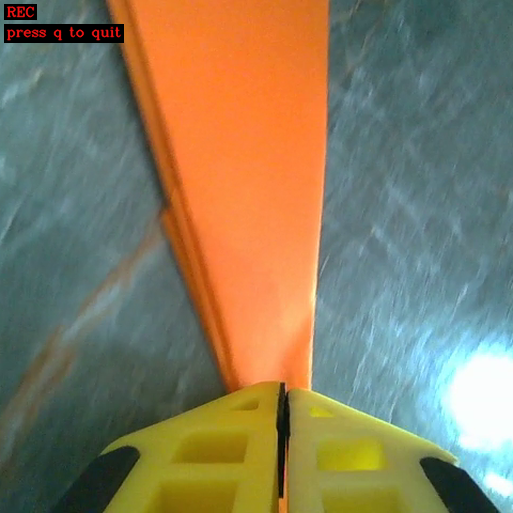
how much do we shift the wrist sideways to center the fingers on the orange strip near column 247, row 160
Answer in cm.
Left: 0.9 cm.

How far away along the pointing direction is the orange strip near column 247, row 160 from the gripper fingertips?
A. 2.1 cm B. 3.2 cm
A.

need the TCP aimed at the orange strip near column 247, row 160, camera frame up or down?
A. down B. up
B.

